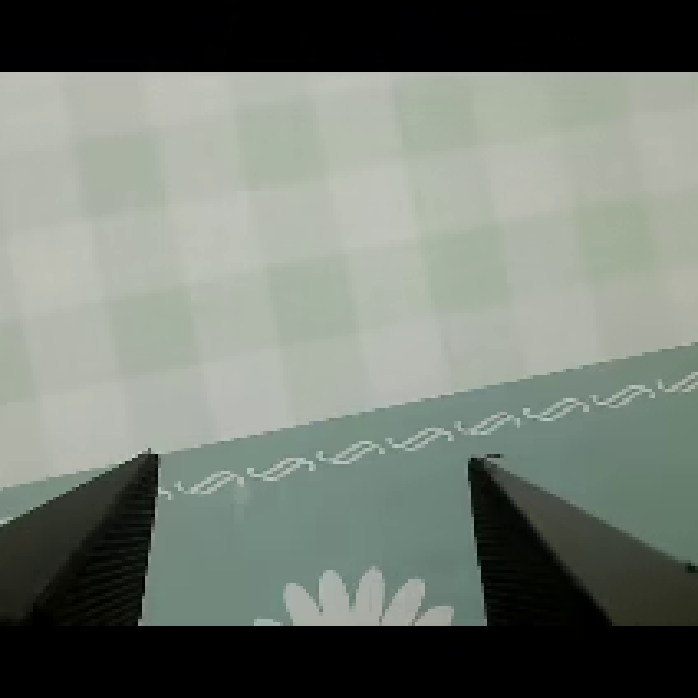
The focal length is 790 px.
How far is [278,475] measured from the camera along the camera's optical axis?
1.236 ft

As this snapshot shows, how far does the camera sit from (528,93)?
1.304ft

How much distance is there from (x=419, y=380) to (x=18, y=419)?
19.2cm

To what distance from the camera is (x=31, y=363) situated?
369 millimetres

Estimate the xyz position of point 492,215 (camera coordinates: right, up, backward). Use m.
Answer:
(0.070, 0.066, -0.393)

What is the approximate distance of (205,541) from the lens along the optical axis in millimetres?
371

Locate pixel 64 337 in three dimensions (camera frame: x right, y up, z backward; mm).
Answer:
(-135, 5, -371)

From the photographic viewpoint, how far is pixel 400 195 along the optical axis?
389mm

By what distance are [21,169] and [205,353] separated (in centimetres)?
12.4

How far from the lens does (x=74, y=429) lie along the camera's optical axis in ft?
1.211

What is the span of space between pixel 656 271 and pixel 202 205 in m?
0.227

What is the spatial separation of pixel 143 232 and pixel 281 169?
7.3 cm

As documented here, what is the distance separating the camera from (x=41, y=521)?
0.093m

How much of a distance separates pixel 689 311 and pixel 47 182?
12.61 inches

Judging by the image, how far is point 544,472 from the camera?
389 mm

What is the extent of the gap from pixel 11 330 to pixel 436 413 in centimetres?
20.6

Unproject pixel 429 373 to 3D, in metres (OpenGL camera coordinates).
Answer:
(0.039, -0.012, -0.387)

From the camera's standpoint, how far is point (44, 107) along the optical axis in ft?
1.230
